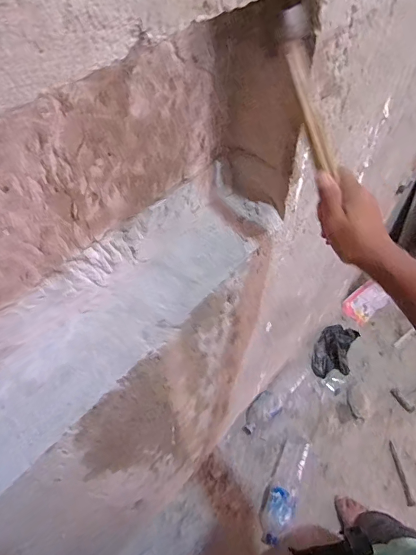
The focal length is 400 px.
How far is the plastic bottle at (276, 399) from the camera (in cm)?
140.0
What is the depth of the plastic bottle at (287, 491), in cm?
123.0
